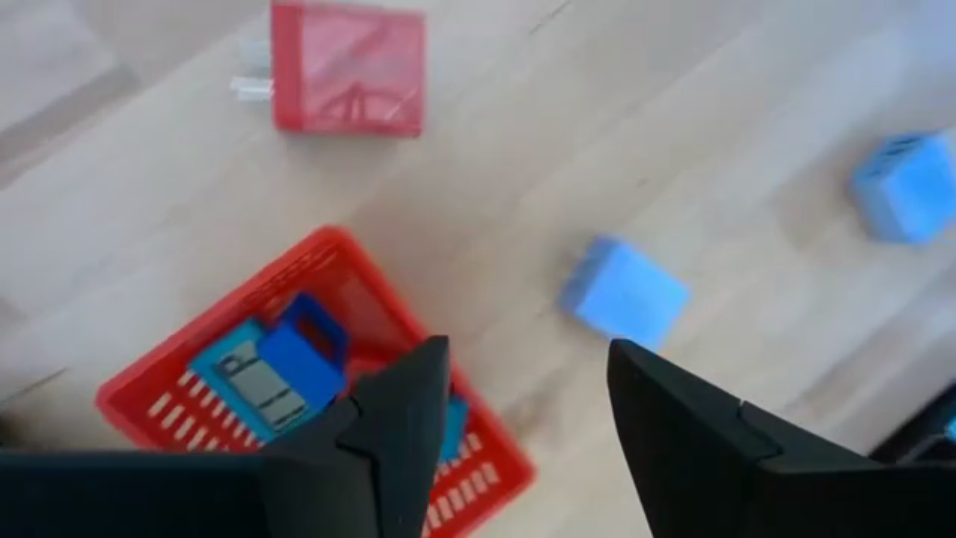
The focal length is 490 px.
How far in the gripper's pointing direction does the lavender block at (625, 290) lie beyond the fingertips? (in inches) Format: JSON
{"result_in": 5.6}
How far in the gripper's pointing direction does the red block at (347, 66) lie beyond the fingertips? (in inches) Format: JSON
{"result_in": 3.8}
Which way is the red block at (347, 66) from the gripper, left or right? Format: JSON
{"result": "left"}
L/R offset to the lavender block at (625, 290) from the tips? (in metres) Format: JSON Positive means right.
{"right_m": 0.065}
